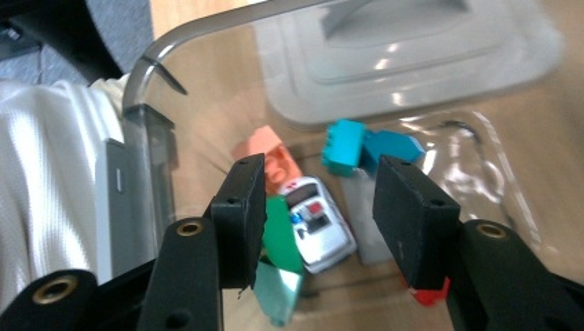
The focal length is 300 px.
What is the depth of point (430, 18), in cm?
25.6
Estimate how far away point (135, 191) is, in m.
0.122
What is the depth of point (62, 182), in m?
0.239
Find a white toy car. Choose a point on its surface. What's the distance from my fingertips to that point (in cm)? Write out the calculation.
Where the fingertips would meet: pixel (315, 182), depth ≈ 11.2 cm
White toy car: pixel (325, 240), depth ≈ 18.0 cm
Forward = object depth - fingertip depth = 18.0 - 11.2 = 6.8 cm
Right of the fingertips ≈ 1.2 cm
Down from the fingertips ≈ 3.9 cm
Total distance = √(forward² + right² + down²) = √(6.8² + 1.2² + 3.9²) = 7.9 cm
